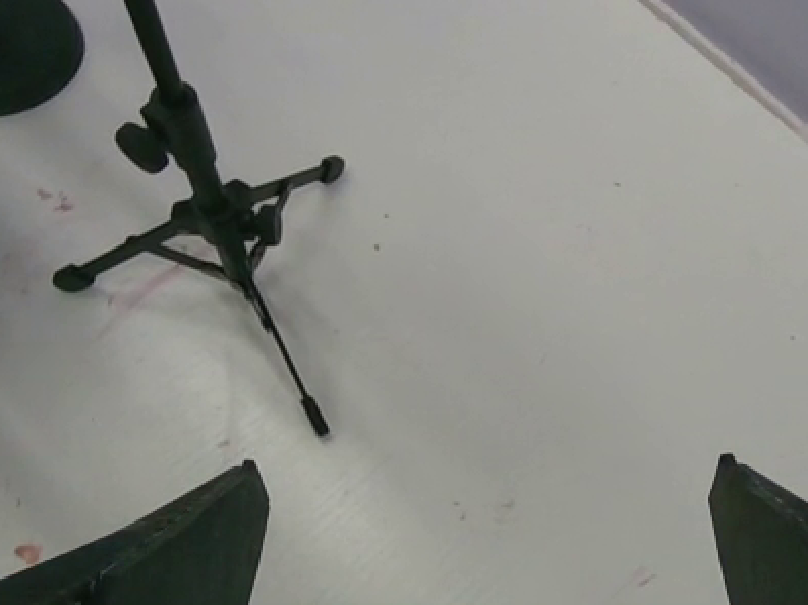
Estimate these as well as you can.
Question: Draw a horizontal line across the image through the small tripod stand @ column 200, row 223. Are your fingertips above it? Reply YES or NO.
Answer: NO.

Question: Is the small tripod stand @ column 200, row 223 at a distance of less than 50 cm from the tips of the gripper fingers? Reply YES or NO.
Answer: YES.

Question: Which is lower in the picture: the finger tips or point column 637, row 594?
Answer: Point column 637, row 594.

